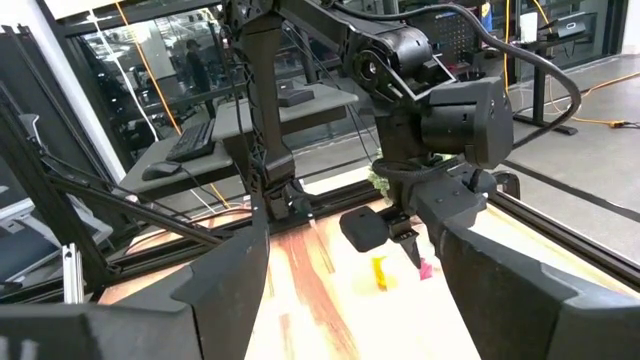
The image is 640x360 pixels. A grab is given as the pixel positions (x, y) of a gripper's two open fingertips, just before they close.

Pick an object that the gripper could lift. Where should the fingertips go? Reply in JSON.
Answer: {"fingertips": [[376, 285], [384, 264]]}

